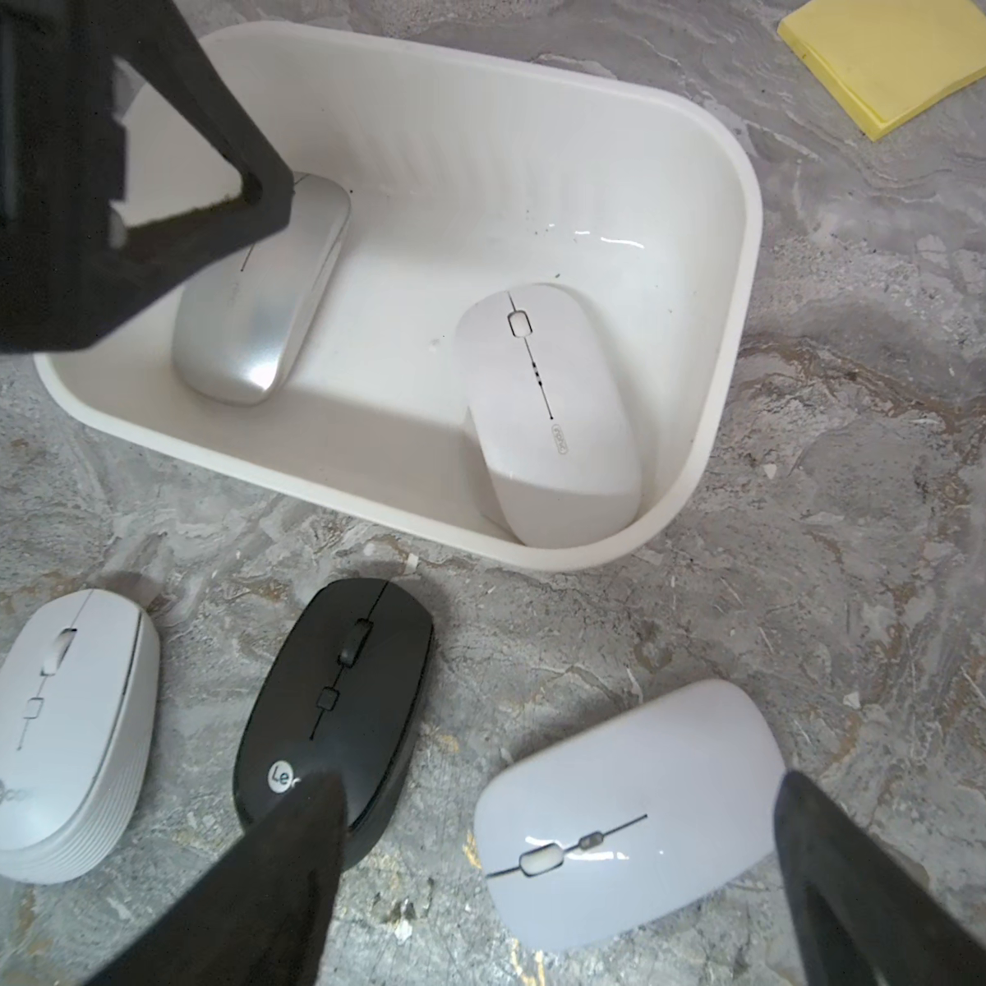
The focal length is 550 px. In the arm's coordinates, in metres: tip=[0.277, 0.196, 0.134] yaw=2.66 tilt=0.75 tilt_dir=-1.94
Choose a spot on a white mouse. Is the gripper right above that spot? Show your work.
White mouse: pixel (635, 803)
Going straight down, the gripper lands at: (592, 728)
Gap right in the image ~ 0.015 m
Gap up in the image ~ -0.022 m
Image right, in the arm's axes = (cos(yaw), sin(yaw)) = (cos(2.66), sin(2.66)) = (-0.886, 0.463)
Image up, in the arm's axes = (-sin(yaw), cos(yaw)) = (-0.463, -0.886)
Move = gap right * image right + gap up * image up = 0.015 * (-0.886, 0.463) + (-0.022) * (-0.463, -0.886) = (-0.003, 0.026) m
Goal = tip + move = (0.277, 0.196) + (-0.003, 0.026) = (0.274, 0.222) m
Distance to move = sqrt((-0.003)**2 + 0.026**2) = 0.026 m
Lined up (within 0.02 m)? 0.026 >= 0.02, so no
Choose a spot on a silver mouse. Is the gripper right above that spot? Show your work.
Silver mouse: pixel (264, 308)
Going straight down, the gripper lands at: (592, 728)
Gap right in the image ~ -0.144 m
Gap up in the image ~ 0.159 m
Image right, in the arm's axes = (cos(yaw), sin(yaw)) = (cos(2.66), sin(2.66)) = (-0.886, 0.463)
Image up, in the arm's axes = (-sin(yaw), cos(yaw)) = (-0.463, -0.886)
Move = gap right * image right + gap up * image up = -0.144 * (-0.886, 0.463) + 0.159 * (-0.463, -0.886) = (0.054, -0.208) m
Goal = tip + move = (0.277, 0.196) + (0.054, -0.208) = (0.331, -0.012) m
Distance to move = sqrt(0.054**2 + (-0.208)**2) = 0.215 m
Lined up (within 0.02 m)? 0.215 >= 0.02, so no
